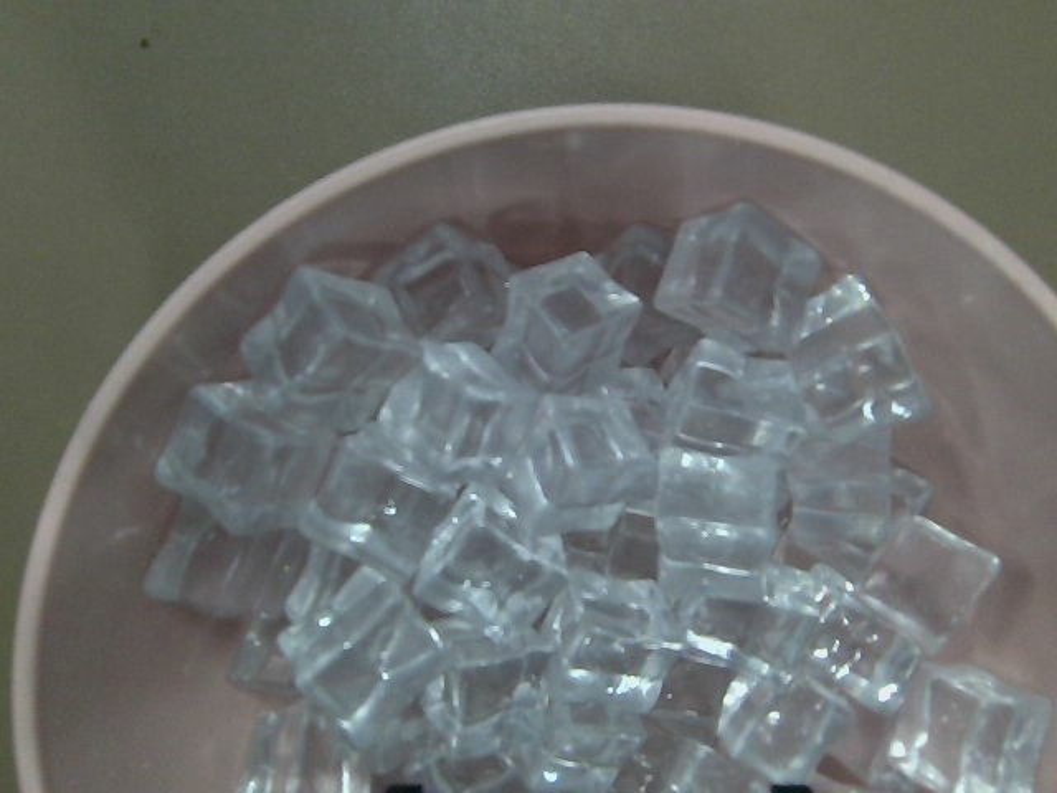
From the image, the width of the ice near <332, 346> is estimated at 0.03 meters.
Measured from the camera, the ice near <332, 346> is 0.14 meters away.
